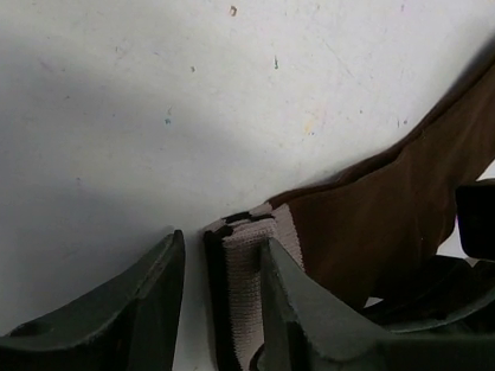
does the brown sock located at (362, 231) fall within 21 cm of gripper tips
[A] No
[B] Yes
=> B
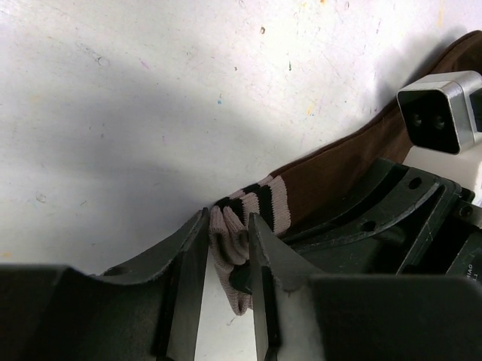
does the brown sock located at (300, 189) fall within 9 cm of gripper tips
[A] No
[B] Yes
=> B
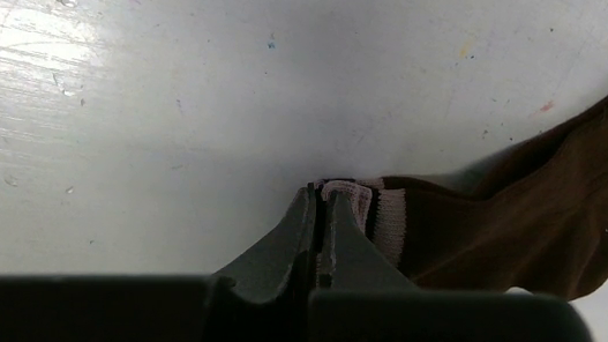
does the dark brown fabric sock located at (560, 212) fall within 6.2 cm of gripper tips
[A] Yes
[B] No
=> B
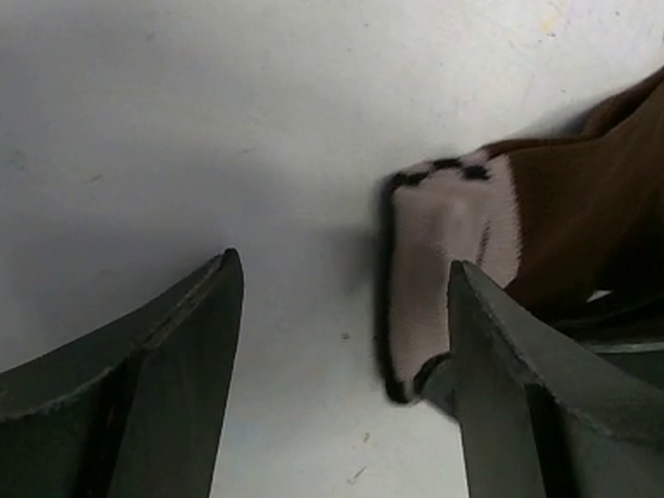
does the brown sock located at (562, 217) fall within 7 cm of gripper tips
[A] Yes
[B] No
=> B
